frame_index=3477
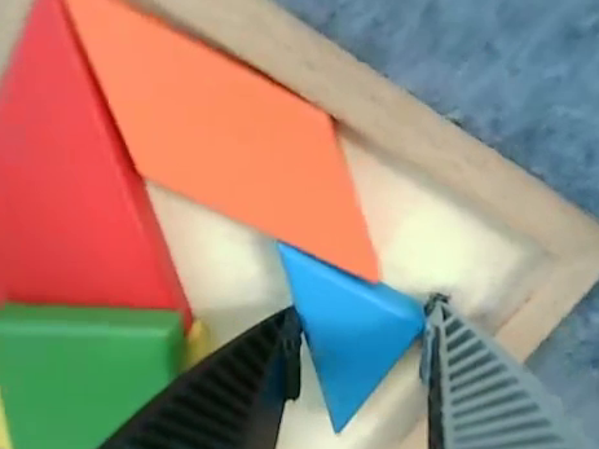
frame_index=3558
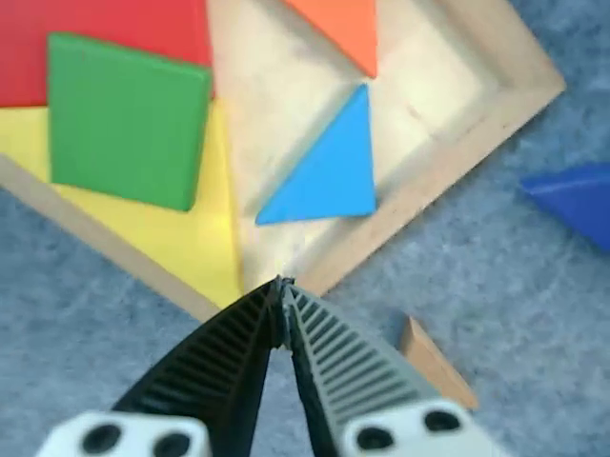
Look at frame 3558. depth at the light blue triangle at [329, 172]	11.4 cm
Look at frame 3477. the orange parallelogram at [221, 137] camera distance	10.1 cm
